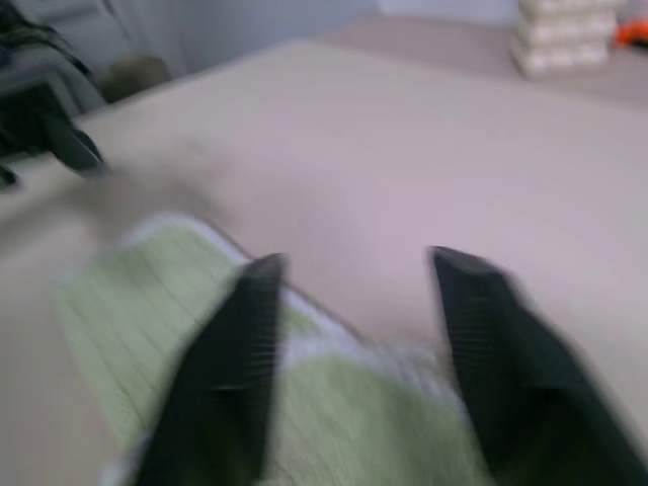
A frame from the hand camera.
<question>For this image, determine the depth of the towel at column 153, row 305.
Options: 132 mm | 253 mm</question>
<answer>253 mm</answer>
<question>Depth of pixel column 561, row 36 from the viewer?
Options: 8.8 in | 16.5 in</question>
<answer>16.5 in</answer>
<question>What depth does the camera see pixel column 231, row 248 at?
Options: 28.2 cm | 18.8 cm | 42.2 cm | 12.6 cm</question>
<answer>28.2 cm</answer>
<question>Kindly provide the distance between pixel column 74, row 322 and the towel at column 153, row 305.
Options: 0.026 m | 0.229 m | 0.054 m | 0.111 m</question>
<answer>0.054 m</answer>
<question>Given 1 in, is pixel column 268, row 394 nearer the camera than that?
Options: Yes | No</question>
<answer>No</answer>
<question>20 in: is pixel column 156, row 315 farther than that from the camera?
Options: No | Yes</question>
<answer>No</answer>
